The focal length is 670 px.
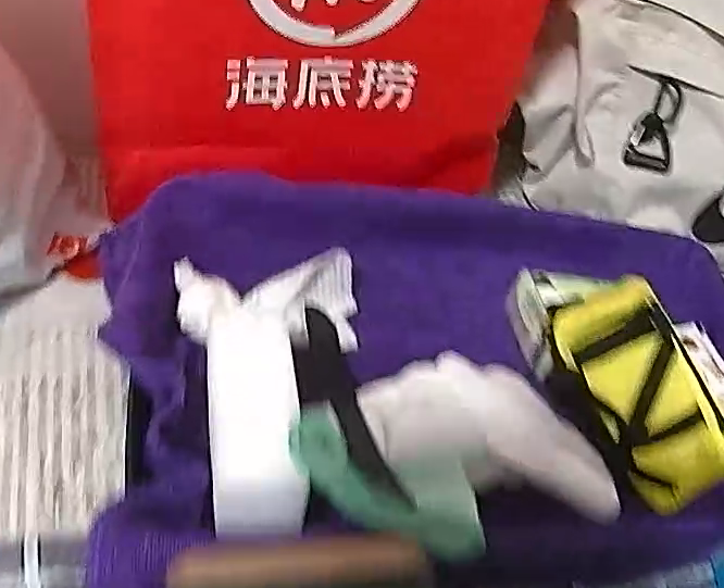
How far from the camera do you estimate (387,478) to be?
0.21 m

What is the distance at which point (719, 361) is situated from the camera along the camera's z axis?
13.54 inches

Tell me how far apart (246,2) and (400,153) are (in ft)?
0.41

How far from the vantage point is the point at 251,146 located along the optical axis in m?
0.35

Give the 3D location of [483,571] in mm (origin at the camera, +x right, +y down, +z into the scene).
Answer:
(43, 95, 214)

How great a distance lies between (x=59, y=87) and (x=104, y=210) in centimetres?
10.7

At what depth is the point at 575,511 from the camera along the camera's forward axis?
23.2cm

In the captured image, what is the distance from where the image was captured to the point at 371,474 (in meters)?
0.20

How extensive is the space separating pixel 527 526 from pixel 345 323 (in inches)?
5.39

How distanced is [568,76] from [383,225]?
162 mm

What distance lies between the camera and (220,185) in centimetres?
34.6

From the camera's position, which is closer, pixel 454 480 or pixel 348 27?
pixel 454 480

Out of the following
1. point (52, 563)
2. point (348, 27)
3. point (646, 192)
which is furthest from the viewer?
point (646, 192)

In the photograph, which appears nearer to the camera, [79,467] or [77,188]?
[79,467]

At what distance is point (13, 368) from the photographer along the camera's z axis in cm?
28.3

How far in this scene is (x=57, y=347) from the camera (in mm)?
297

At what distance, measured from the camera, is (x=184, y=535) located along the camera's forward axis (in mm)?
183

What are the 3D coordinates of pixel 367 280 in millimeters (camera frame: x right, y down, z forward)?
(3, -7, 353)

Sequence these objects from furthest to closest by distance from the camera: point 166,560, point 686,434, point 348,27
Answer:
point 348,27
point 686,434
point 166,560

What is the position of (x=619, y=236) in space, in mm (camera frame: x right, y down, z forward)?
(157, -42, 395)

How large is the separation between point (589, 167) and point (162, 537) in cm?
33.6

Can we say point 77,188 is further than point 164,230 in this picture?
Yes

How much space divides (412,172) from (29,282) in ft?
0.71
